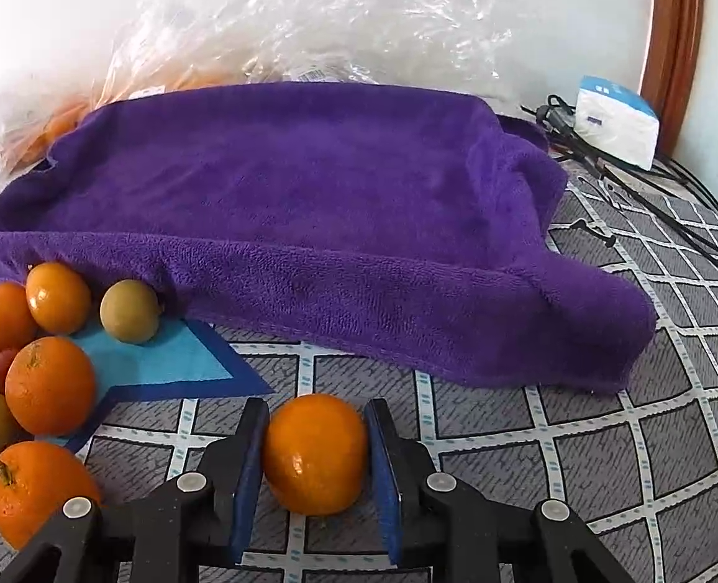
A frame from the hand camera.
When point [346, 84] and point [327, 302] are compared by camera distance, the farther is point [346, 84].
In this image, the depth of point [368, 292] is roughly 5.0 inches.
Measured from the camera, the farther of point [487, 131] and point [561, 479] is point [487, 131].
